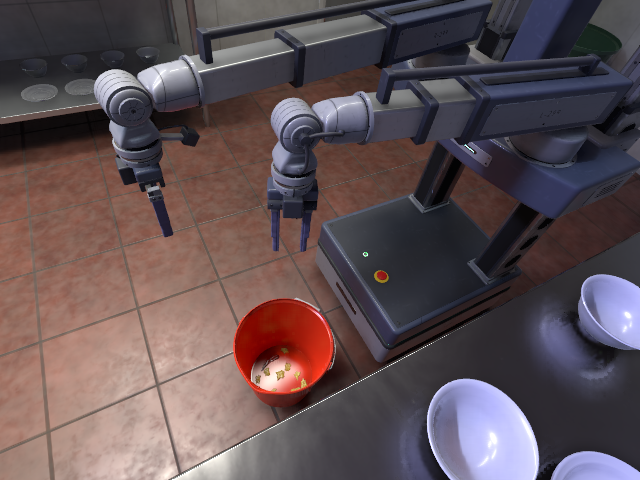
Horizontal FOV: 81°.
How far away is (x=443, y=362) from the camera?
1.564 feet

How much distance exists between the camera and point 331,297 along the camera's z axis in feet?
4.738

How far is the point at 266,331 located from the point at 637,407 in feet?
3.081

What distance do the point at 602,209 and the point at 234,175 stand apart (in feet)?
6.304

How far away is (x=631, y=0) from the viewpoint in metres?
1.992

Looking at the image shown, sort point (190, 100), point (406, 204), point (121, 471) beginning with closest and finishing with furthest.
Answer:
point (190, 100)
point (121, 471)
point (406, 204)

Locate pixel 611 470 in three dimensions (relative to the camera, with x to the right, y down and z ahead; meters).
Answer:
(0.316, 0.250, 0.403)

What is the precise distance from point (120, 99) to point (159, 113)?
177.2cm

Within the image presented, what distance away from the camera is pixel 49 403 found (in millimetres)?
1109

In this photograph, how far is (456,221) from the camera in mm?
1412

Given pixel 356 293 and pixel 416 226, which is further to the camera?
pixel 416 226

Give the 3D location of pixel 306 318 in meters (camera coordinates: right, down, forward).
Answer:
(-0.042, 0.244, 1.155)

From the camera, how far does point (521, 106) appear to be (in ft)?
1.943

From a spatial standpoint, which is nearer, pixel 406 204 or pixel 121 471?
pixel 121 471

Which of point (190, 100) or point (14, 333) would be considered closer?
point (190, 100)

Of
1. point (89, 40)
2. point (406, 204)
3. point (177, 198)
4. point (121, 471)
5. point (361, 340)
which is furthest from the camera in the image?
point (89, 40)

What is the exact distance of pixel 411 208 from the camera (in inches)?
56.32

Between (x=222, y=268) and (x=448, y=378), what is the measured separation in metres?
1.150

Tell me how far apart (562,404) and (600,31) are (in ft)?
8.284

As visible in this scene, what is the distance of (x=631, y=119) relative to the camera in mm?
785

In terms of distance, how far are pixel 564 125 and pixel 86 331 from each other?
1.459m

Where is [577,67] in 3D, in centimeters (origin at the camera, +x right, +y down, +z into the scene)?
(45.8, -30.7, 66.0)

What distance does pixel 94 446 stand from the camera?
105.3cm
